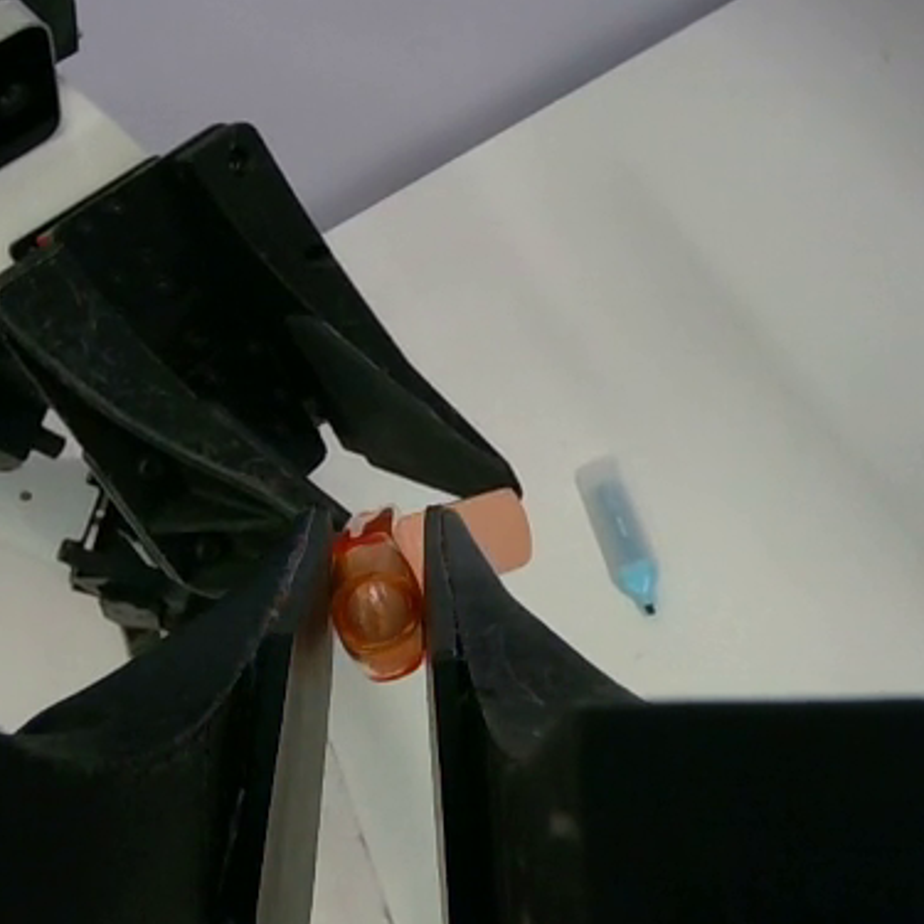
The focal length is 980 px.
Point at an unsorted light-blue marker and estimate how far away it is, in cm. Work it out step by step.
Location: (617, 528)
Edges: (592, 464), (652, 615)
Span in the image = sqrt((652 - 592)**2 + (615 - 464)**2) = 162 px
Actual span ~ 10.3 cm
Depth = focal length * actual span / span in the image = 980 * 10.3 / 162 = 62.3 cm
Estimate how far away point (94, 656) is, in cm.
67.8
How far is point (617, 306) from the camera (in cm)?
67.0
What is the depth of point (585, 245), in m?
0.705
